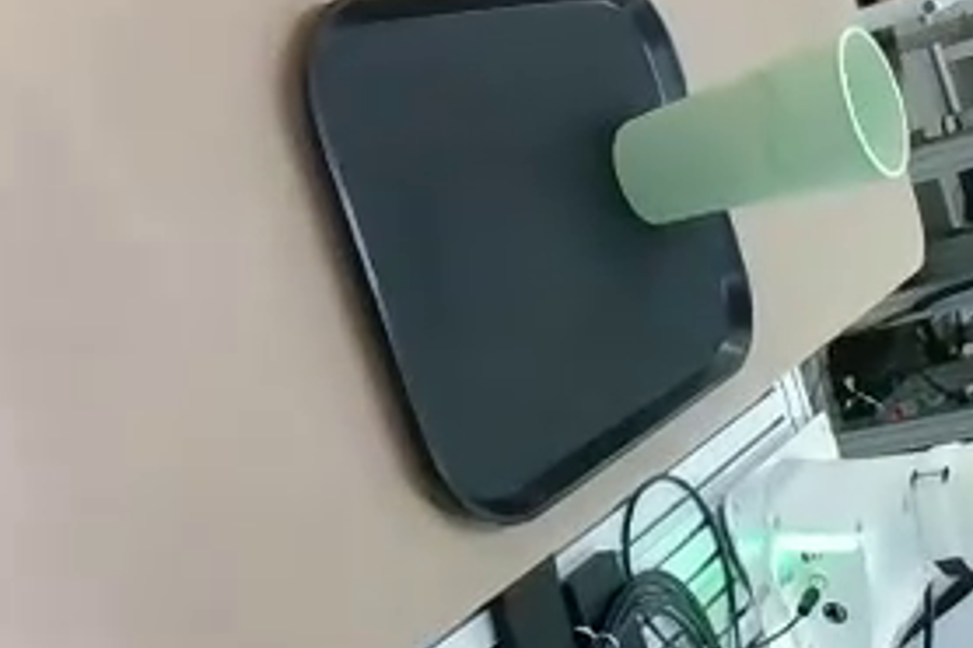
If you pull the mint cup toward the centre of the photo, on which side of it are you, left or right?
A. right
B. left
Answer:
B
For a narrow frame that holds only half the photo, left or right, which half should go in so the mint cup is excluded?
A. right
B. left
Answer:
B
